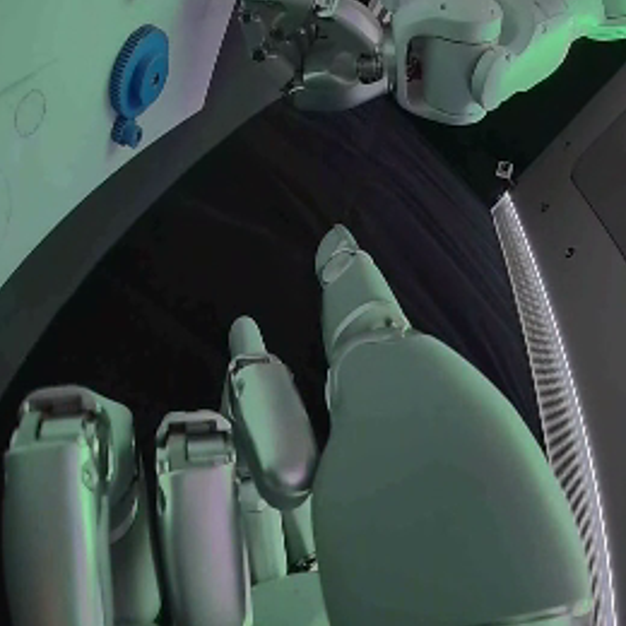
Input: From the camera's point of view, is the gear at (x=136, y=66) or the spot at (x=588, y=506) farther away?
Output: the spot at (x=588, y=506)
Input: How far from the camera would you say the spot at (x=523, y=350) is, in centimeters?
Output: ~166.8 cm
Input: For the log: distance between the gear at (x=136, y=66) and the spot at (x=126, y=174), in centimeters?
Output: ~11.9 cm
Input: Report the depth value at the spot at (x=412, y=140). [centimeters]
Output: ~222.2 cm
